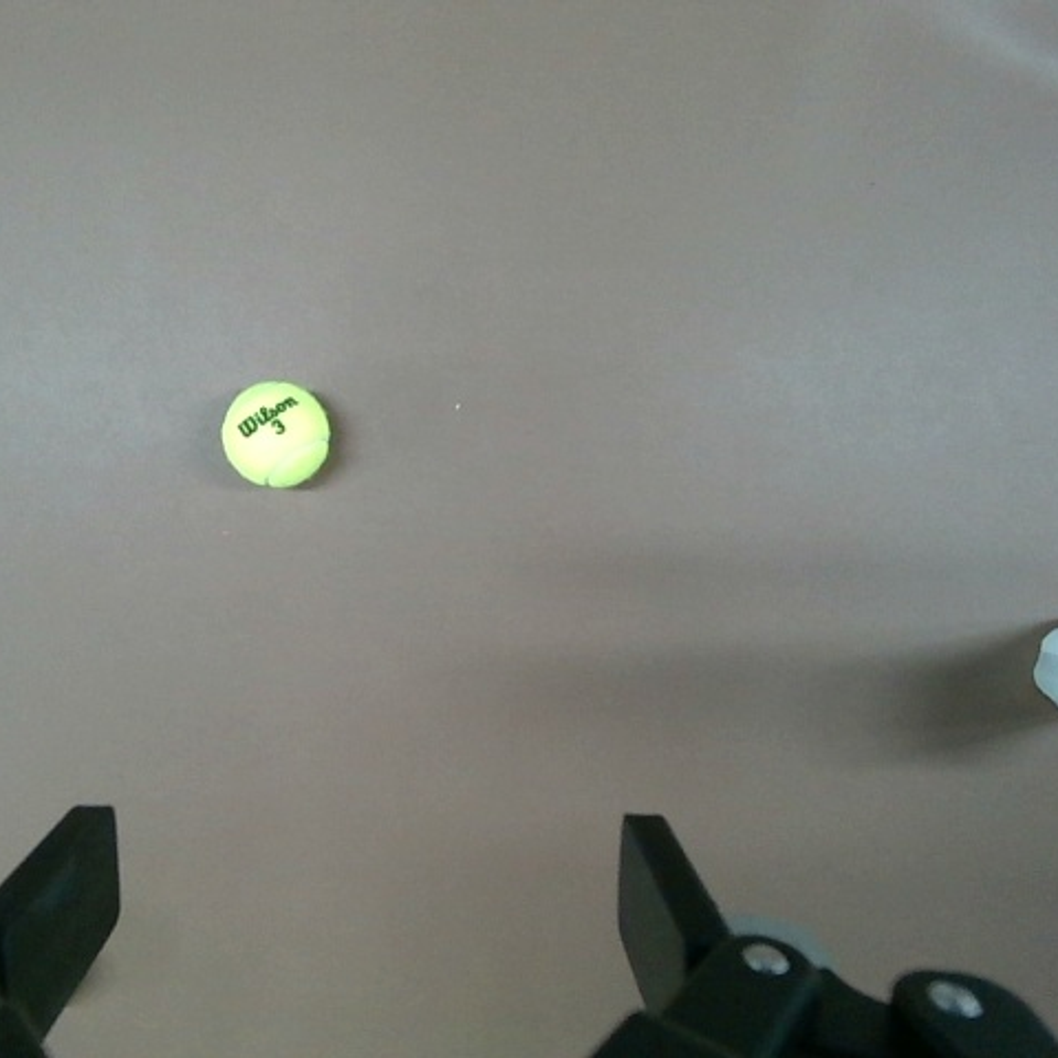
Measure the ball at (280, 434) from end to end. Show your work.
Physical span ≈ 6.7 cm
Endpoints: (223, 434), (329, 434)
Apparent span = 329 - 223 = 106 px
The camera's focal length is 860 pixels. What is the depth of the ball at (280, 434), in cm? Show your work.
Depth = focal length × physical span / apparent span = 860 × 6.7 / 106 = 54.4 cm
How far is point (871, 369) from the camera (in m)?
0.597
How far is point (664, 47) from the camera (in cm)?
57.5
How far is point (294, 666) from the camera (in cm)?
61.0
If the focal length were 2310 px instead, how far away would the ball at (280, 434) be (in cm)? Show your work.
Depth = focal length × physical span / apparent span = 2310 × 6.7 / 106 = 146.0 cm
